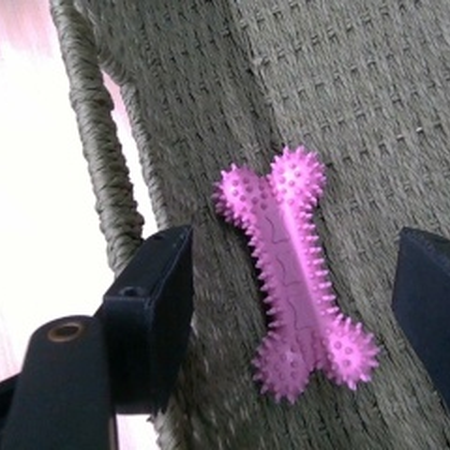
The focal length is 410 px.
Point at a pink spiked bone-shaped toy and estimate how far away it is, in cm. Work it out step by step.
Position in the image: (314, 340)
Opposite edges: (272, 171), (317, 368)
Size in the image = √((317 − 272)² + (368 − 171)²) = 202 px
Physical size ≈ 9.4 cm
Depth = focal length × physical size ÷ size in the image = 410 × 9.4 ÷ 202 = 19.1 cm
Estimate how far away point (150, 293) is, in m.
0.071
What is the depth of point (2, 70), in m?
0.278
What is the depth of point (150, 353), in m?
0.071
